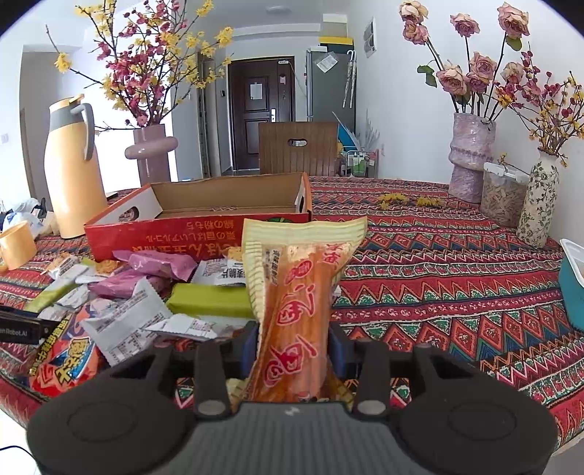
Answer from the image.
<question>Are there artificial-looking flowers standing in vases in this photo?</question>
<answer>Yes, there are flowers in vases on both sides of the table.</answer>
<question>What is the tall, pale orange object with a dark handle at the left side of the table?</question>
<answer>A thermos jug</answer>
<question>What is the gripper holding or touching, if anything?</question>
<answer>It appears to be holding an orange-red packet with clear, yellowish edges.</answer>
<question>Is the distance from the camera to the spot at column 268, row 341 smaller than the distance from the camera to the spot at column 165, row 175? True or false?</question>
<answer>True</answer>
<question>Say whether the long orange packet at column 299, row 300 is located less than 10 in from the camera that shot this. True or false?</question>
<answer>True</answer>
